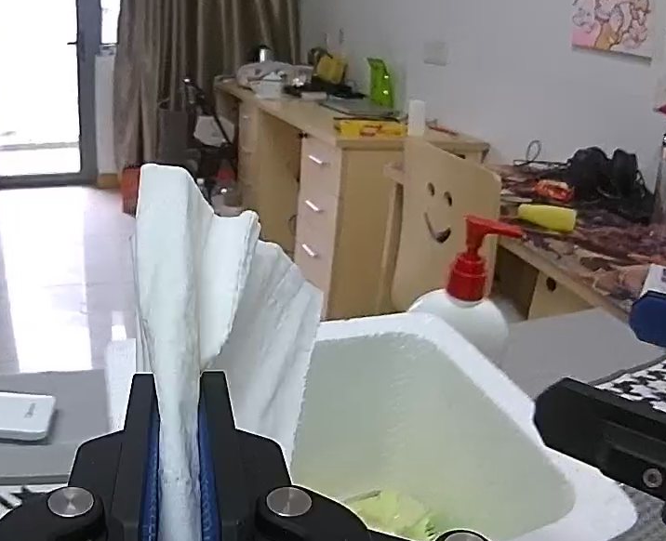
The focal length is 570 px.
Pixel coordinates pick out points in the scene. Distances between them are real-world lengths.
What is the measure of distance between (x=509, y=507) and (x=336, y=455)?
0.361 ft

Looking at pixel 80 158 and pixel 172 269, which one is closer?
pixel 172 269

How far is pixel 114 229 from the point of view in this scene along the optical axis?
9.194 feet

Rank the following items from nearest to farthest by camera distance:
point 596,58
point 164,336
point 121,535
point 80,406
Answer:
point 121,535 < point 164,336 < point 80,406 < point 596,58

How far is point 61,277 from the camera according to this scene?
7.296 ft

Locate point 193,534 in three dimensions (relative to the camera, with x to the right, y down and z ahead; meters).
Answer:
(-0.022, 0.047, 0.091)

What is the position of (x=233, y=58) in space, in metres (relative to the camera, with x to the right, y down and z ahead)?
(-0.578, -1.329, 3.383)

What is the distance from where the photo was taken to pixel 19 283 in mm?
2111

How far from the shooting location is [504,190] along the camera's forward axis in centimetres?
124.9

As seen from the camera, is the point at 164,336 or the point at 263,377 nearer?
the point at 164,336

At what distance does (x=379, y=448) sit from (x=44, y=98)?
3.611 meters

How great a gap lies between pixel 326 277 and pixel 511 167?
725mm

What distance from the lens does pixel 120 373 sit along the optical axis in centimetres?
21.6

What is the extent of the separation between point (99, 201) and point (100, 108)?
658 mm

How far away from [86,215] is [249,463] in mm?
3182

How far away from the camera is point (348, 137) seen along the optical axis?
171.3 cm

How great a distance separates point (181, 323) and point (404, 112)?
2.393m

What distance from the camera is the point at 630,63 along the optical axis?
4.182ft

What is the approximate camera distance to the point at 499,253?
43.25 inches

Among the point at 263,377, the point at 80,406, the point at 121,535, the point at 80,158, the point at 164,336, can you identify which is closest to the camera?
the point at 121,535

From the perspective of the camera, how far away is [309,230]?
200.7 centimetres

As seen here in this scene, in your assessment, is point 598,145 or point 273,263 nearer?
point 273,263

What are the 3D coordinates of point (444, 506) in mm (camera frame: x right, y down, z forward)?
(62, 117, 271)
